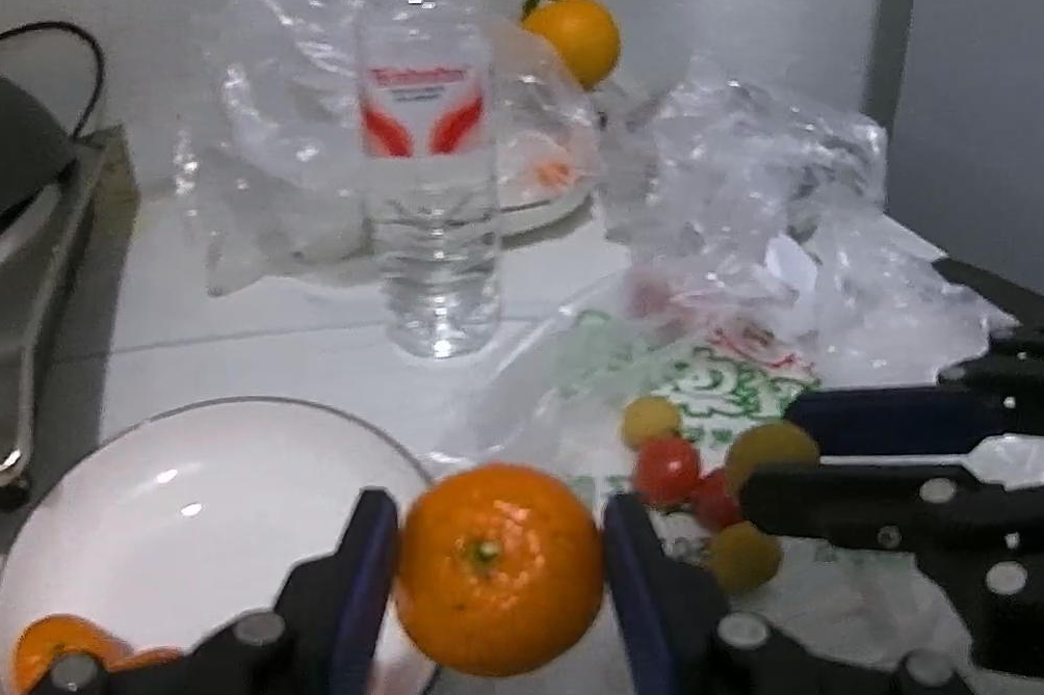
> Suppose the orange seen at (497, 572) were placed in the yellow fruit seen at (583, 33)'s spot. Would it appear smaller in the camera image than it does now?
yes
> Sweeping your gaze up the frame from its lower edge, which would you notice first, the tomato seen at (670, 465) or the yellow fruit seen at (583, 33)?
the tomato
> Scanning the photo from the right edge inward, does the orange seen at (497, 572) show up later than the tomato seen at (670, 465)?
yes
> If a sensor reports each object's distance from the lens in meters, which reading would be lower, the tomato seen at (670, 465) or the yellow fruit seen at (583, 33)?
the tomato
